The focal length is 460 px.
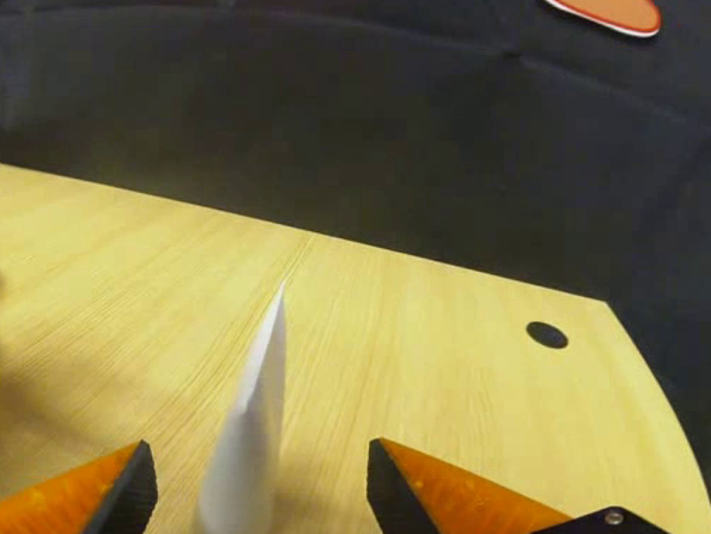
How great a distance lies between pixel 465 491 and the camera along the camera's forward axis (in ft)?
0.37

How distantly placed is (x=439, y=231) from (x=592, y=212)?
196 mm

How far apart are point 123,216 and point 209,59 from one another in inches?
9.73

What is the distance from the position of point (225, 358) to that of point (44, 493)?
24.5cm

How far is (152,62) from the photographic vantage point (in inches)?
17.96

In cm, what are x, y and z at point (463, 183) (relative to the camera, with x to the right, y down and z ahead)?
(12.8, -10.6, 50.5)

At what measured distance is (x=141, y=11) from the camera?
0.41m

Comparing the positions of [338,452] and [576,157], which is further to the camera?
[576,157]

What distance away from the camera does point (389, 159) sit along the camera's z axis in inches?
19.75

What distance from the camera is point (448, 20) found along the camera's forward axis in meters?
0.39

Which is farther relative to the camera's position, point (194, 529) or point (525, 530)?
point (194, 529)

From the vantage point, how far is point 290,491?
23.7cm

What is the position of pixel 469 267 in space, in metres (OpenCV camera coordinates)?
(0.149, 0.001, 0.575)

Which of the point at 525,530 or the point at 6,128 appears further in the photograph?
the point at 6,128

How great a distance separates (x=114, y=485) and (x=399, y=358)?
0.30m

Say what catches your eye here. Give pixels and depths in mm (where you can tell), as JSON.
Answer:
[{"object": "wooden table", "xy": [80, 297], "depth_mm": 350}, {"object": "white tube", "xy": [245, 434]}]

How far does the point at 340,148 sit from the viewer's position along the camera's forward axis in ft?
1.65

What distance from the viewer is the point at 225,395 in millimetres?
298
